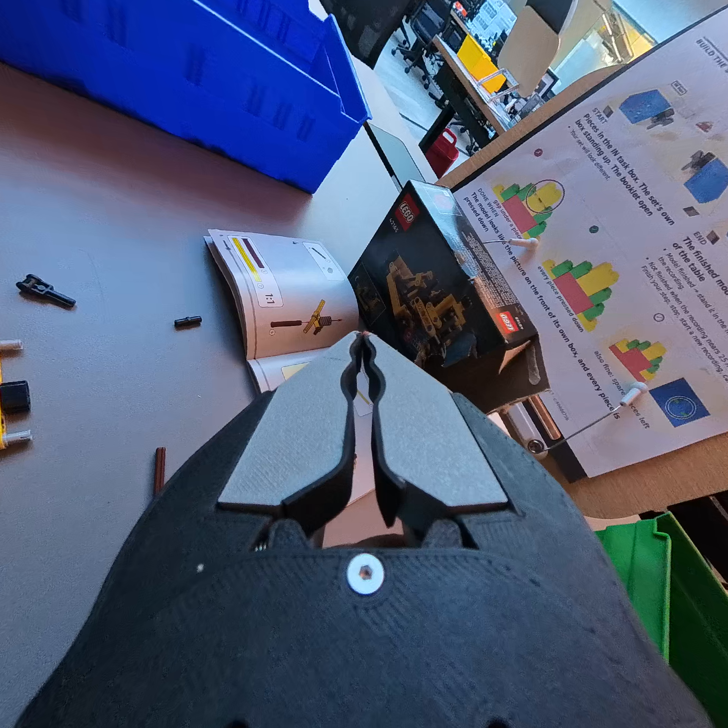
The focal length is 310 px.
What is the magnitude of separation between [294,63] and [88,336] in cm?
43.6

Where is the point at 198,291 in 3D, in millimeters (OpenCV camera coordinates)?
(-121, -53, 224)

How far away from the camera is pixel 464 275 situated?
0.679 feet

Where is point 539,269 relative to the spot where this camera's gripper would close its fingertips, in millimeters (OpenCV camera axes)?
(156, -70, 119)

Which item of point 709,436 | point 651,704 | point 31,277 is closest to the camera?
point 651,704

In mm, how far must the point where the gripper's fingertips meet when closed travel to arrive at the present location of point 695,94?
332

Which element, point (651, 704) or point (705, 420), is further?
point (705, 420)

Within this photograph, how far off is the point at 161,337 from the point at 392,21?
142.4 cm

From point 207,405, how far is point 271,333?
6.6 centimetres

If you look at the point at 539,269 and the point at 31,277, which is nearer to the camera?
the point at 31,277

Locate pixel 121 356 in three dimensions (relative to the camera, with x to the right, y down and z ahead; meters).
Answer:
(-0.142, -0.004, 0.178)

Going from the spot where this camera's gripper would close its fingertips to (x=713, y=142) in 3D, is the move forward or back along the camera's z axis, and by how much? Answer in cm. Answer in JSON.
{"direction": "forward", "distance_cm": 7.8}

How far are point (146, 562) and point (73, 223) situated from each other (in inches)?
9.49

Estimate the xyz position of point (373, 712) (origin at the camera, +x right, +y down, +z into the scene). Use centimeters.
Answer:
(0.1, 4.2, 3.7)

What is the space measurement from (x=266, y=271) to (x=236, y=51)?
0.167 metres

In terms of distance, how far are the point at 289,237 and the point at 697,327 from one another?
347 mm

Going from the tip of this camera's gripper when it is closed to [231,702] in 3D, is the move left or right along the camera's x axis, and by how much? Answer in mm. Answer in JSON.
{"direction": "left", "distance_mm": 16}

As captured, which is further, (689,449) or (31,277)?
(689,449)

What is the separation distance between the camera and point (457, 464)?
0.073 metres

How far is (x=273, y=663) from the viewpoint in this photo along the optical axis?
41 millimetres

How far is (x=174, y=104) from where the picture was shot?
256mm

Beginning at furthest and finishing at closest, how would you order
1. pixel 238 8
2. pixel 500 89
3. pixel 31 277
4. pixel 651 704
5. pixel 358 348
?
pixel 500 89
pixel 238 8
pixel 31 277
pixel 358 348
pixel 651 704

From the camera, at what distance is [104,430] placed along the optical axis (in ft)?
0.523

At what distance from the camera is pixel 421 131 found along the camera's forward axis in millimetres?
3395

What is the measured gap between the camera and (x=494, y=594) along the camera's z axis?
0.156 feet

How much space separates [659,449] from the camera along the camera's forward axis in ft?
0.764

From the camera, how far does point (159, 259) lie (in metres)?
0.218
